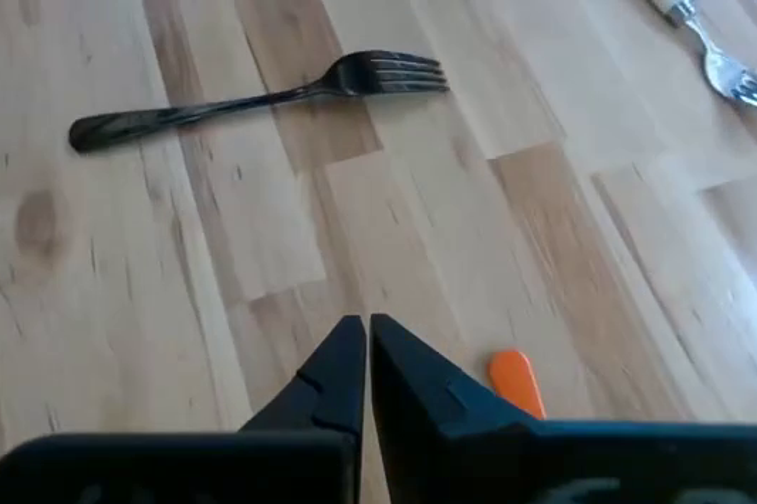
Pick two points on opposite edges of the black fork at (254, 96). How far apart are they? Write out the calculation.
Actual span ≈ 17.7 cm
Edge pixels: (70, 128), (438, 65)
Span in the image = √((438 − 70)² + (128 − 65)²) = 373 px
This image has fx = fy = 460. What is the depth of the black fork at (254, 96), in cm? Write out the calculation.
Depth = focal length × actual span / span in the image = 460 × 17.7 / 373 = 21.8 cm
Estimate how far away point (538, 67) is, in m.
0.233
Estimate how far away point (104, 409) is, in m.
0.172
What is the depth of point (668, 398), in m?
0.185
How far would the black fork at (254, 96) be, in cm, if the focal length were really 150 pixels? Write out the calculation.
Depth = focal length × actual span / span in the image = 150 × 17.7 / 373 = 7.1 cm
